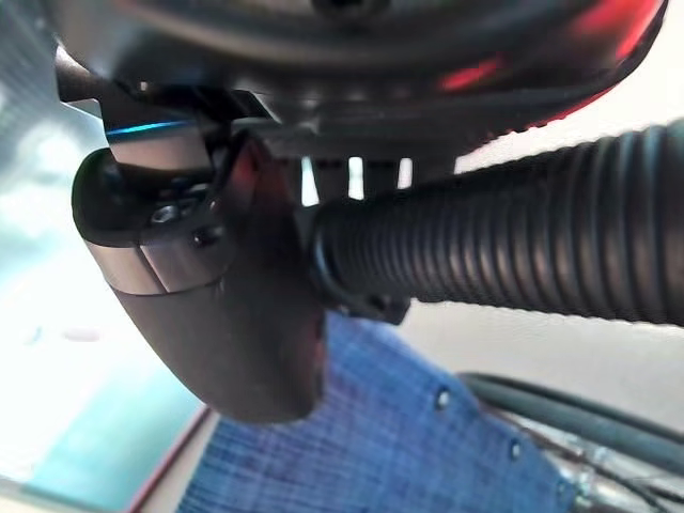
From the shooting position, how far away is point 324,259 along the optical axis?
0.258 feet

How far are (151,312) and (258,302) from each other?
0.069 feet

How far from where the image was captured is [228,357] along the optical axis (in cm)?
7.4

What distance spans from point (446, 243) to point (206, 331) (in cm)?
5.2

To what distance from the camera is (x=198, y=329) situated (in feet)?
0.224

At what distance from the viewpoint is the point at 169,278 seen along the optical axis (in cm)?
6.0

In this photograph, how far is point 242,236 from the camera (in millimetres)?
62

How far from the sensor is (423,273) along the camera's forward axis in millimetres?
64

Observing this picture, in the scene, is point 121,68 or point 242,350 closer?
point 121,68

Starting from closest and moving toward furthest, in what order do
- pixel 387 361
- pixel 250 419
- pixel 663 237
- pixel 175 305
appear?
pixel 663 237 → pixel 175 305 → pixel 250 419 → pixel 387 361

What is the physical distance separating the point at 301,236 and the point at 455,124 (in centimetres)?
4.1

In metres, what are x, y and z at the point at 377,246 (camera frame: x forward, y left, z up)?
(0.070, -0.008, 0.004)

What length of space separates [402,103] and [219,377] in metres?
0.071

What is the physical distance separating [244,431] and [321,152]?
14.2 cm

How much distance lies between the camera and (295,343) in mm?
83

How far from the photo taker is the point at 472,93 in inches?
2.07

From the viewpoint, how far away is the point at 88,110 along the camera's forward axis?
6.0 cm

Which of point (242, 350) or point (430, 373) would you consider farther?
point (430, 373)

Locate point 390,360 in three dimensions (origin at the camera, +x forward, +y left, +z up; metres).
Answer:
(0.174, -0.027, -0.051)

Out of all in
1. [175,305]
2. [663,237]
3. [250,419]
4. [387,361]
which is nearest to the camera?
[663,237]

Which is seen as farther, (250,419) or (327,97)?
(250,419)

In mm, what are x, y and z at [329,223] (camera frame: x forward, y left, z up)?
(78, 3, 10)
